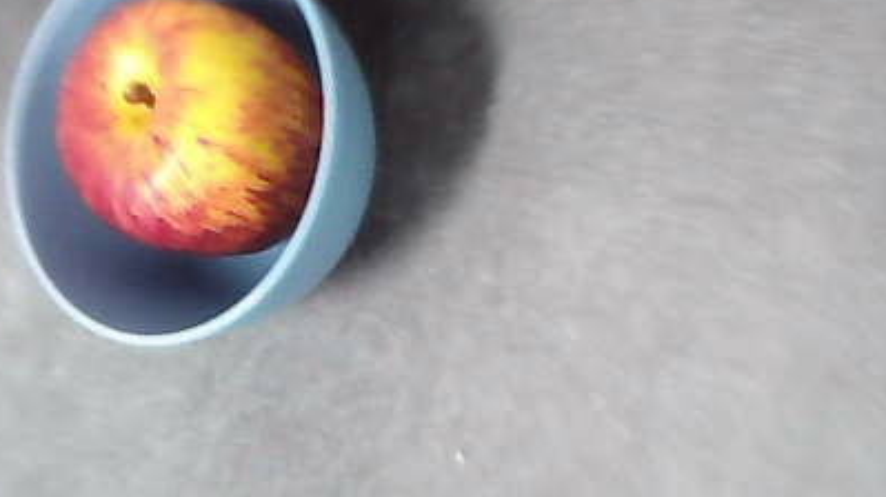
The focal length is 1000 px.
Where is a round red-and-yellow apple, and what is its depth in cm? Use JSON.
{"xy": [189, 107], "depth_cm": 26.9}
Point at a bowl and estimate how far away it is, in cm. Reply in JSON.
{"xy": [141, 296], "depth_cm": 31.3}
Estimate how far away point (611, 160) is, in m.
0.286
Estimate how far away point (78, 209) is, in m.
0.319
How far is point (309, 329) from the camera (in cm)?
33.1
